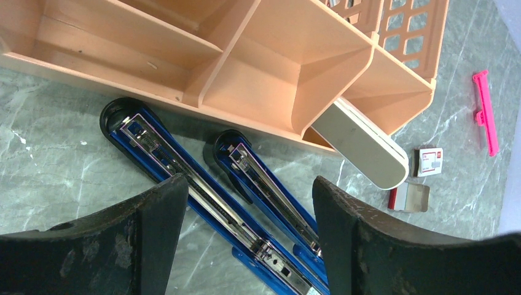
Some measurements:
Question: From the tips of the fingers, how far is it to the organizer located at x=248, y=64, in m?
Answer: 0.082

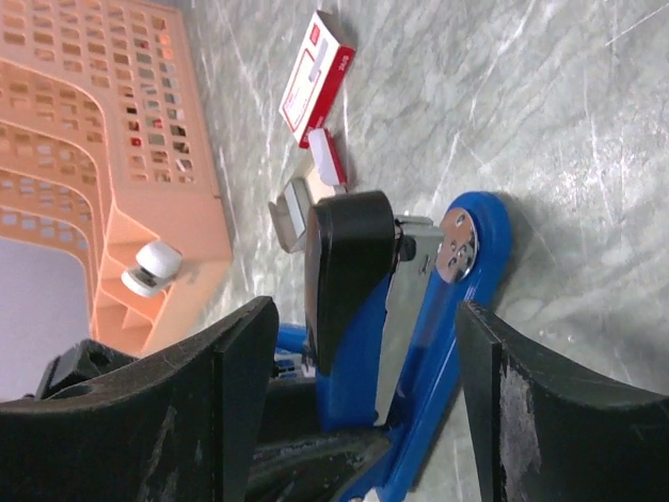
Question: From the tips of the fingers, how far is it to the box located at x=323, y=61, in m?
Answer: 0.165

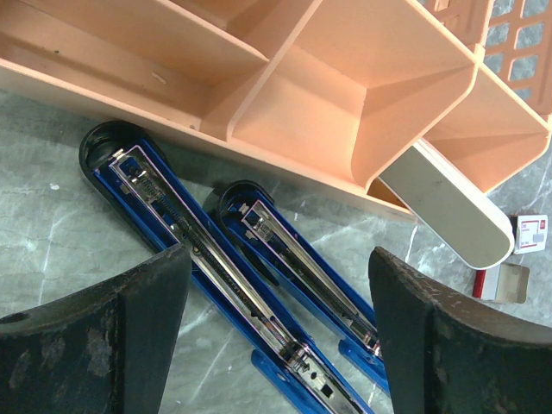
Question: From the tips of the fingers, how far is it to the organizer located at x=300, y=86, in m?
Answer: 0.083

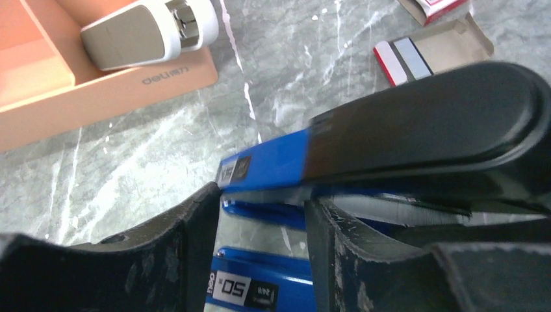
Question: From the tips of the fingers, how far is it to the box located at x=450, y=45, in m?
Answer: 0.189

